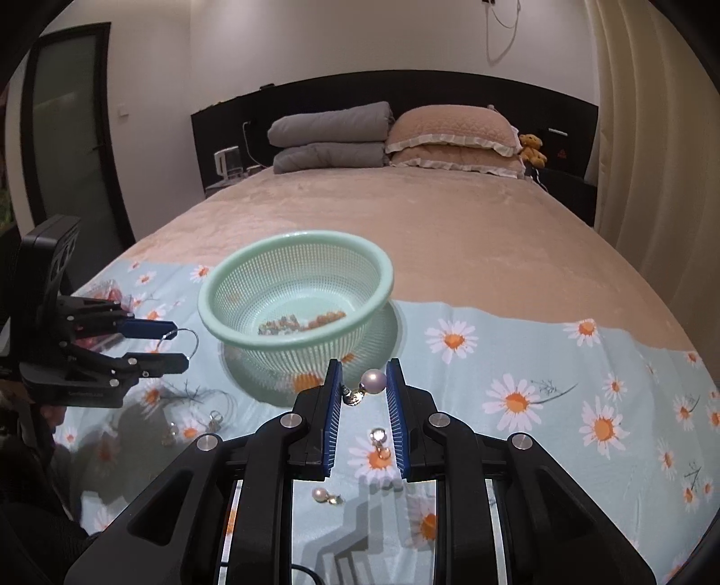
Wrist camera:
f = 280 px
Taking 77 cm as the threshold, is pixel (143, 156) beyond it from the camera? Return a boolean.
true
Distance of pixel (465, 348) from the lens in centimeters? A rough figure will do.
About 27 cm.
Does pixel (569, 447) appear closer to the camera than pixel (510, 295) in this picture? Return a boolean.
true
